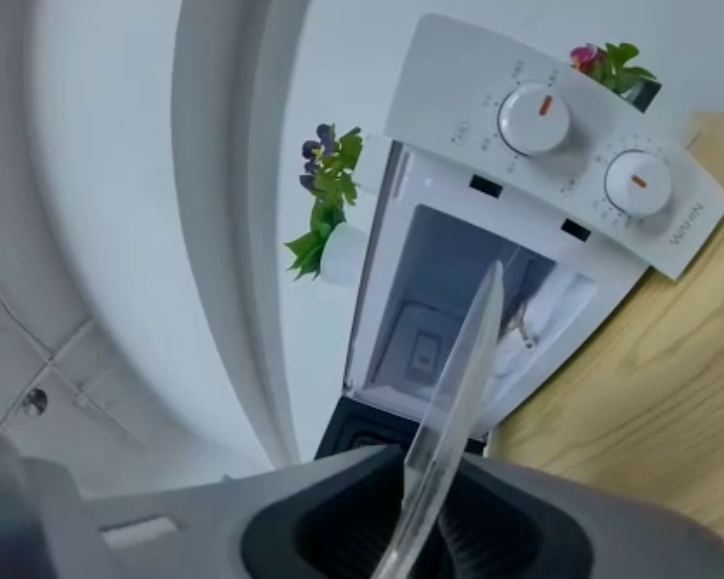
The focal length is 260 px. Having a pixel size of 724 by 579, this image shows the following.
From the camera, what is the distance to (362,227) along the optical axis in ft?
1.414

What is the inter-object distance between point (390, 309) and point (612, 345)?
0.794 feet

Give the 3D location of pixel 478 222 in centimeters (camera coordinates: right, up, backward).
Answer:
(9.2, 5.6, -19.7)

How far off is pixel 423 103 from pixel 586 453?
1.055 feet

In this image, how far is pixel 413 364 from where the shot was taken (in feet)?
1.496

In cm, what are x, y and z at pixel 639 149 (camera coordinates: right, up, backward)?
(16.0, 9.6, -9.7)

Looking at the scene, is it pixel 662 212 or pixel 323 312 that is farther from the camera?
pixel 323 312

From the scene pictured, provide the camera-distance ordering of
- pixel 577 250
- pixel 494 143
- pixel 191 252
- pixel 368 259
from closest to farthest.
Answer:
pixel 494 143 → pixel 577 250 → pixel 368 259 → pixel 191 252

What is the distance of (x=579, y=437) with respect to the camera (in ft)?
0.579

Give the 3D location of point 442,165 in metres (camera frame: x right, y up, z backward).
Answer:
(0.056, 0.095, -0.185)

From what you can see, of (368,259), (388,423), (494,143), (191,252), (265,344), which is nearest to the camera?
(494,143)

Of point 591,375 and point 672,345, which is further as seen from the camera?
point 591,375

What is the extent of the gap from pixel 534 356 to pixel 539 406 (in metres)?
0.074

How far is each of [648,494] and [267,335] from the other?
104.6 cm

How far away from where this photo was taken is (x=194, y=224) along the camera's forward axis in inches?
23.92

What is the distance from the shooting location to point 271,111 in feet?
1.705

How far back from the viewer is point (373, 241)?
24.0 centimetres

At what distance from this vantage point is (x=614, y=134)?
102 mm

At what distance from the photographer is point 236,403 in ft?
3.599

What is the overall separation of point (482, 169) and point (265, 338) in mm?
983

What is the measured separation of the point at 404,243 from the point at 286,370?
3.225ft

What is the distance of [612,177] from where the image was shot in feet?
0.361
